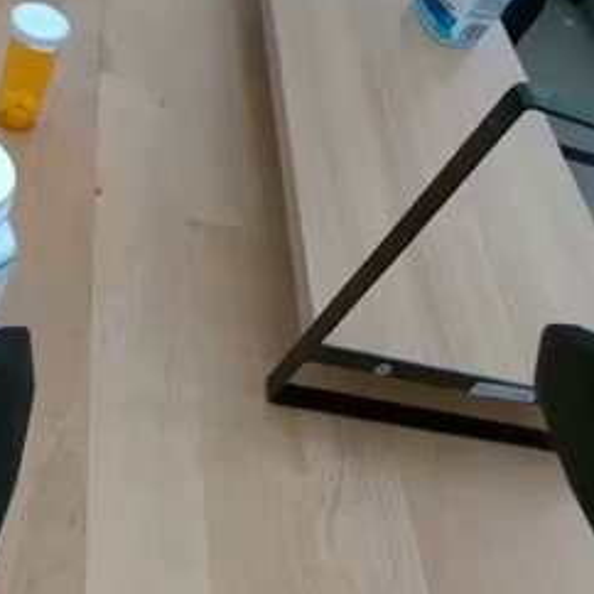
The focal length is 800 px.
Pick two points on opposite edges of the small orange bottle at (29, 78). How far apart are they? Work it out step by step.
True size ≈ 6.5 cm
Opposite edges: (18, 131), (45, 4)
Apparent size = sqrt((45 - 18)^2 + (131 - 4)^2) = 130 px
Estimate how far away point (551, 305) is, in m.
0.389
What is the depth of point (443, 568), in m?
0.326
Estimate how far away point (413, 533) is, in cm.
33.2
